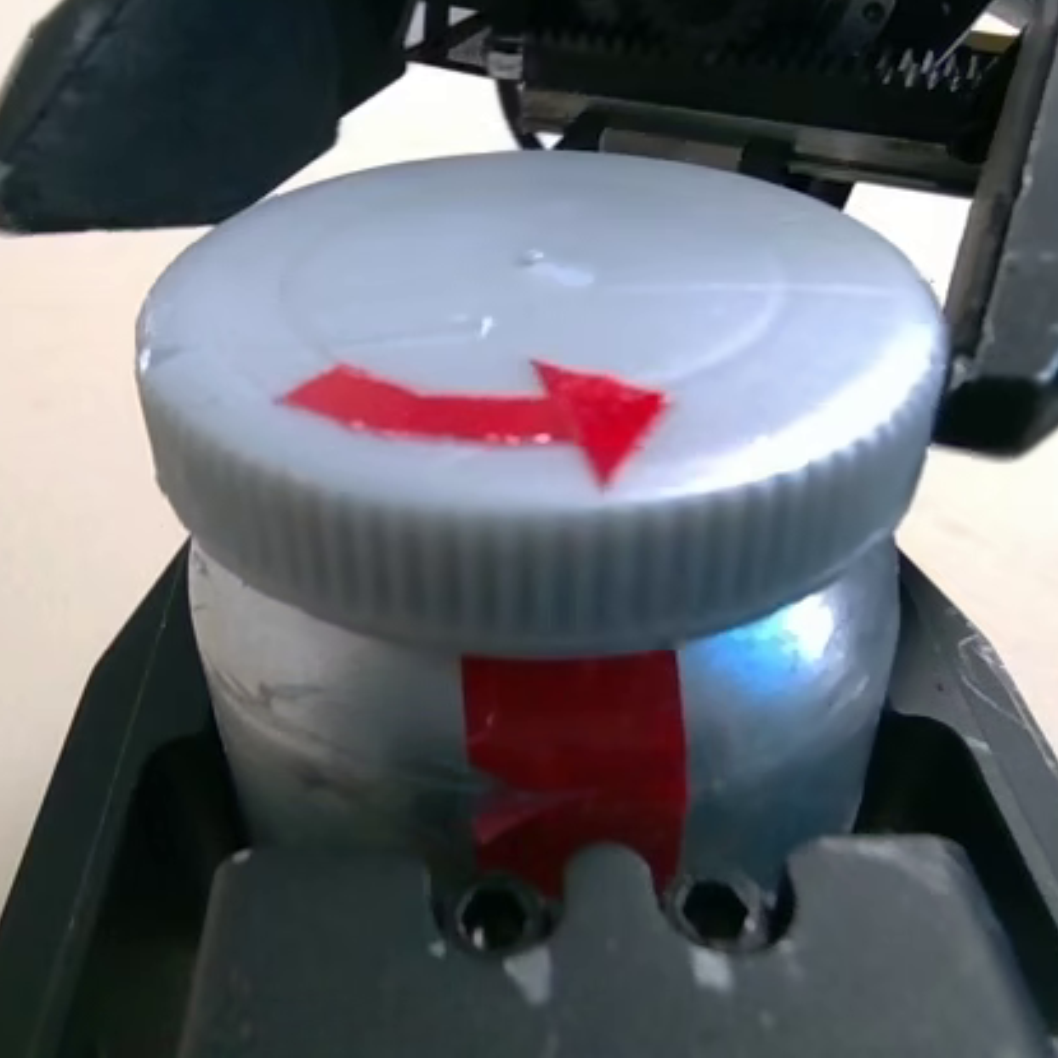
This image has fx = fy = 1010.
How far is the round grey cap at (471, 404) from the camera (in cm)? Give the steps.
True size ≈ 5.9 cm
Edges: (144, 404), (934, 404)
Size in pixels = 934 - 144 = 790 px
Depth = focal length * true size / size in pixels = 1010 * 5.9 / 790 = 7.5 cm
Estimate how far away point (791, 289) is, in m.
0.084
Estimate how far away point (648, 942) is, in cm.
6.3
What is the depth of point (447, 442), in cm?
6.8
